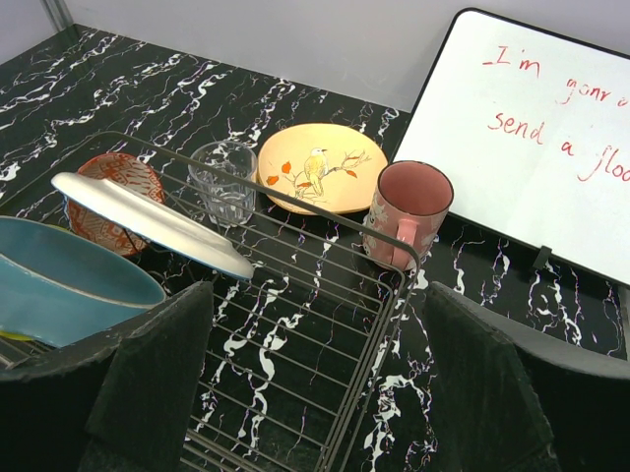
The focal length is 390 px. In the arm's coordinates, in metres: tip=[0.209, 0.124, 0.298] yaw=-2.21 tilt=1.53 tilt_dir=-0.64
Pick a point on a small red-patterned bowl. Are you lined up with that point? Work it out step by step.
Small red-patterned bowl: at (121, 167)
Going straight down, the gripper lands at: (306, 441)
Offset right in the picture ≈ -0.216 m
Offset up in the picture ≈ 0.259 m
Picture right, in the arm's axes = (cos(yaw), sin(yaw)) = (cos(-2.21), sin(-2.21)) = (-0.597, -0.803)
Picture up, in the arm's axes = (-sin(yaw), cos(yaw)) = (0.803, -0.597)
Move = offset right * picture right + offset up * picture up = -0.216 * (-0.597, -0.803) + 0.259 * (0.803, -0.597) = (0.337, 0.019) m
New position = tip + move = (0.209, 0.124) + (0.337, 0.019) = (0.546, 0.143) m
Length of the move = sqrt(0.337^2 + 0.019^2) = 0.338 m
Lined up (within 0.02 m)? 0.338 >= 0.02, so no
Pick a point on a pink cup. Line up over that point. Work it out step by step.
Pink cup: at (414, 194)
Going straight down, the gripper lands at: (306, 441)
Offset right in the picture ≈ 0.126 m
Offset up in the picture ≈ 0.254 m
Picture right, in the arm's axes = (cos(yaw), sin(yaw)) = (cos(-2.21), sin(-2.21)) = (-0.597, -0.803)
Picture up, in the arm's axes = (-sin(yaw), cos(yaw)) = (0.803, -0.597)
Move = offset right * picture right + offset up * picture up = 0.126 * (-0.597, -0.803) + 0.254 * (0.803, -0.597) = (0.129, -0.253) m
New position = tip + move = (0.209, 0.124) + (0.129, -0.253) = (0.338, -0.129) m
Length of the move = sqrt(0.129^2 + (-0.253)^2) = 0.284 m
Lined up before the move (within 0.02 m)? 0.284 >= 0.02, so no
